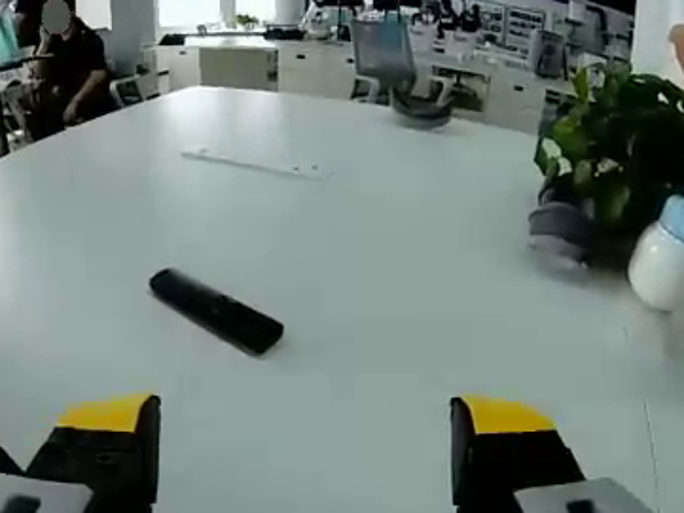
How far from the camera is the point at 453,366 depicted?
340 millimetres

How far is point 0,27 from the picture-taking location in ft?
3.964

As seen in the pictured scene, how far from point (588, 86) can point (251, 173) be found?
0.584m

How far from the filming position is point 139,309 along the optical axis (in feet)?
1.189

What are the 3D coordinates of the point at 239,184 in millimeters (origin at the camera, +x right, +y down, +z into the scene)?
(-162, -114, 613)

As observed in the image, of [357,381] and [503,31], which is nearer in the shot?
[357,381]

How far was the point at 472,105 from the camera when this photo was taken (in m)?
2.564

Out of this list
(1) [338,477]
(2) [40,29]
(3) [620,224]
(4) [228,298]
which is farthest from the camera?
(2) [40,29]

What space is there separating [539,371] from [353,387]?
0.176m

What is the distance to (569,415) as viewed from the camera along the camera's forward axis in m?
0.290

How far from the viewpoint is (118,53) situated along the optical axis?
2117mm

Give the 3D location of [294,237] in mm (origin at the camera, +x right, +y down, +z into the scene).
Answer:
(-59, -24, 498)

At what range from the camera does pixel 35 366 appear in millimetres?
276

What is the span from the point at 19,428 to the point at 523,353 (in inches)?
17.80

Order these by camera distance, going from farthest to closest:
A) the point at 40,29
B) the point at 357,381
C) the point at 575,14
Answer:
the point at 575,14, the point at 40,29, the point at 357,381

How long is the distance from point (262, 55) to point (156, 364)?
318.3cm

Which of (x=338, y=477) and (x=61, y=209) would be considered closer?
(x=338, y=477)

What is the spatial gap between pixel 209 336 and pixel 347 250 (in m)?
0.202

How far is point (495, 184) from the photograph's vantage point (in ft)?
2.266

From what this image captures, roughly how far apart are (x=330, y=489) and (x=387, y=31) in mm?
2693

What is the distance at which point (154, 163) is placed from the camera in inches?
26.36

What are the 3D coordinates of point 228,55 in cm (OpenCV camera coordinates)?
(-94.3, -169.4, 297.2)

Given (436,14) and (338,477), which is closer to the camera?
(338,477)
